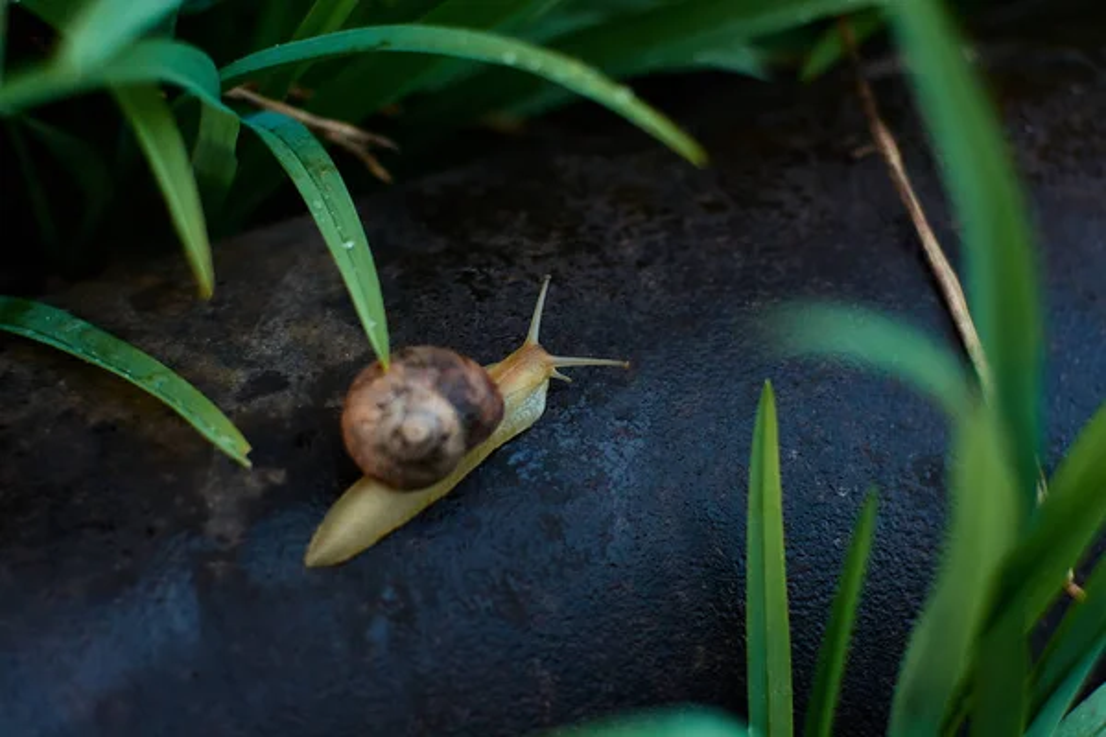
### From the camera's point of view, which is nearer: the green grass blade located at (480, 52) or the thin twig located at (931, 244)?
The nearer one is the green grass blade.

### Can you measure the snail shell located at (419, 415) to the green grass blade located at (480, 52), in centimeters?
roughly 4.3 centimetres

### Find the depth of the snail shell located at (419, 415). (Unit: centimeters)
Close to 21.9 centimetres.

